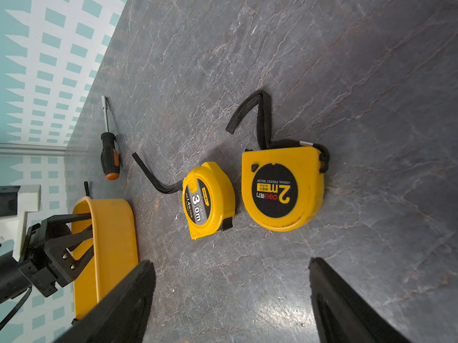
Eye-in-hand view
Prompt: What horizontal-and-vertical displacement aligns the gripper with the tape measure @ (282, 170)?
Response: Right: 3.5 cm, up: 2.7 cm.

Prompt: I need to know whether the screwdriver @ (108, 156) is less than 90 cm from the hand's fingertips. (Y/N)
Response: Y.

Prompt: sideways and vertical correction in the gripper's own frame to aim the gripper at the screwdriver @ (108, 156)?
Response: Left: 23.8 cm, down: 6.3 cm.

